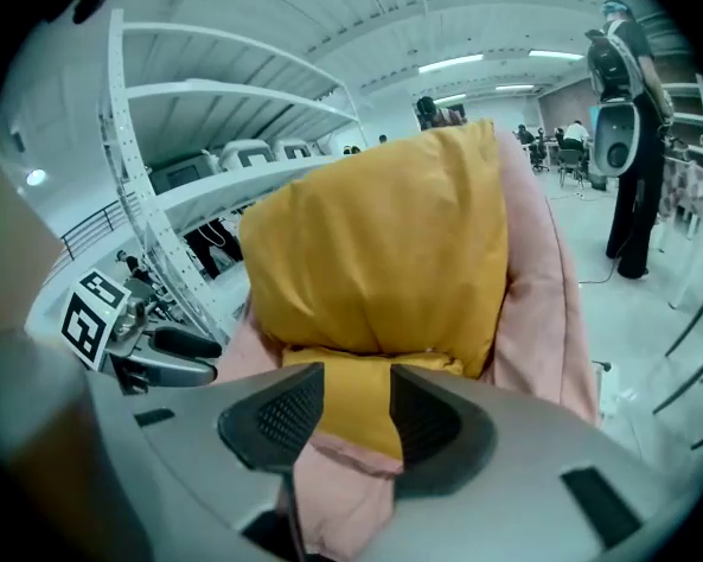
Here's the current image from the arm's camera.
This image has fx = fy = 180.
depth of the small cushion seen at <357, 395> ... 24.1cm
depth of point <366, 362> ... 27.4cm
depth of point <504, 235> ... 17.3cm
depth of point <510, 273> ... 18.8cm
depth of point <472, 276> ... 17.7cm
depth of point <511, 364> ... 15.1cm
